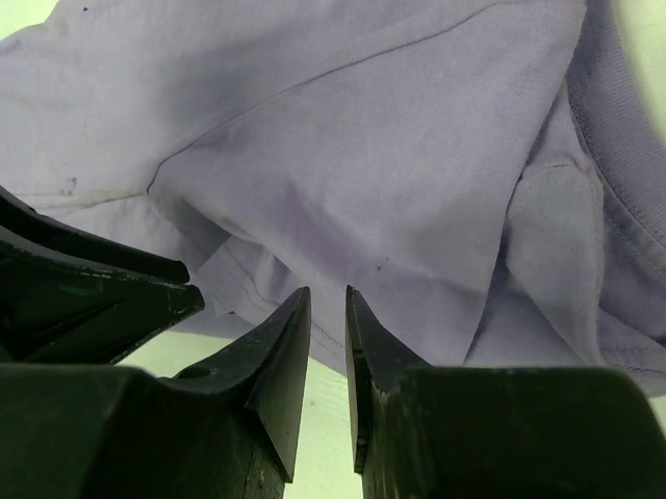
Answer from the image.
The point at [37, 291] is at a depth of 16.4 cm.
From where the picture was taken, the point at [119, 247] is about 21.7 cm away.
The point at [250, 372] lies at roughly 7.4 cm from the camera.
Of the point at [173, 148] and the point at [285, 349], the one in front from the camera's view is the point at [285, 349].
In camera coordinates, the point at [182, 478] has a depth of 4.2 cm.
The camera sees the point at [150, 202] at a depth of 26.1 cm.
